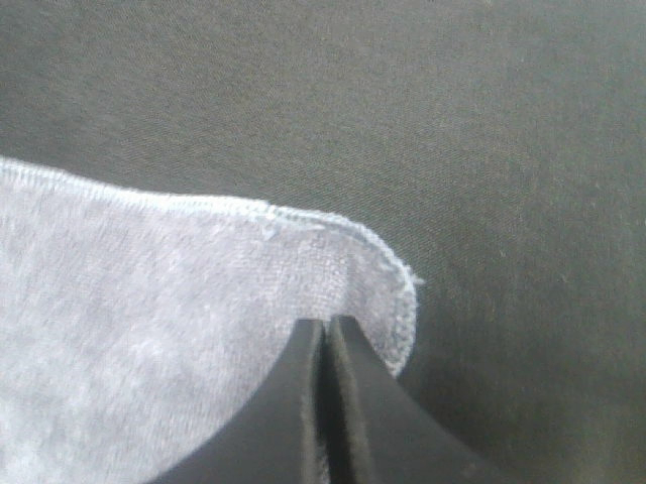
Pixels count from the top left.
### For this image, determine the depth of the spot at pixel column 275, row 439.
7.0 cm

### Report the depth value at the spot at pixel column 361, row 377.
8.8 cm

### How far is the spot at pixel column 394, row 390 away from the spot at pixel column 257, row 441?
2.6 cm

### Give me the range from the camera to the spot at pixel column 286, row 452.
6.6 cm

